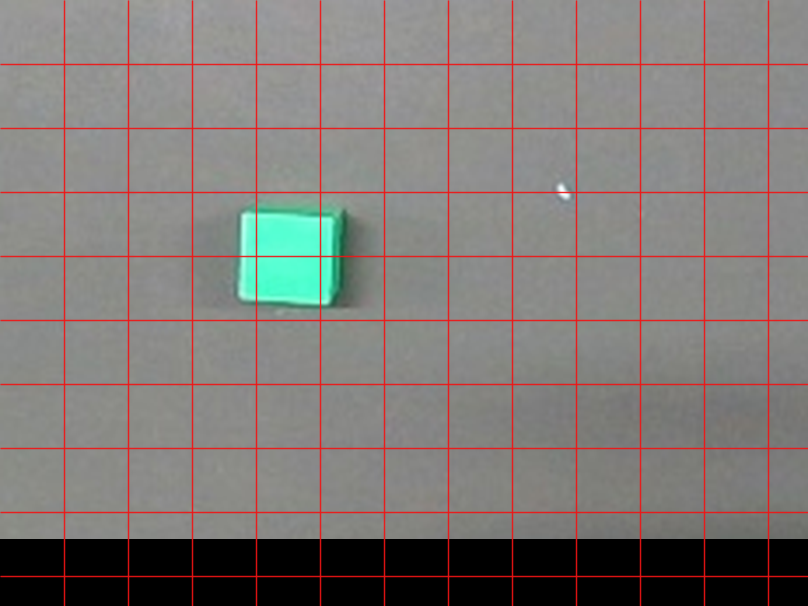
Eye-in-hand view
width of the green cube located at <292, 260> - 44 millimeters
